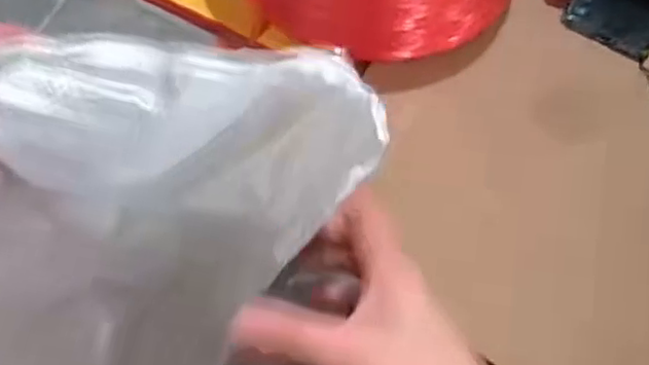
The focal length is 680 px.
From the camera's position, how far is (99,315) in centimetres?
43.4

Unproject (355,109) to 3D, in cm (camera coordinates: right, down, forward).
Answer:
(1.2, -3.0, 26.9)

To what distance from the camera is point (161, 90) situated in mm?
263

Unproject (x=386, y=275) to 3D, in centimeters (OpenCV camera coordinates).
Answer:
(3.1, 4.4, 34.5)

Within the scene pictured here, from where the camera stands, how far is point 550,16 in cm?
57.8

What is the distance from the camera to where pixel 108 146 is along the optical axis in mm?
284

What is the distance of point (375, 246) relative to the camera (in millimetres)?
361

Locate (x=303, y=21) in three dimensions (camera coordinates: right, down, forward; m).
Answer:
(-0.017, -0.139, 0.565)

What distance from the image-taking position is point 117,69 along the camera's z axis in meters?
0.262

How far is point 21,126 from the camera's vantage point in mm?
276

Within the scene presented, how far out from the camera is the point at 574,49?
568 millimetres

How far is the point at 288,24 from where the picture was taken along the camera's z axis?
57.2cm
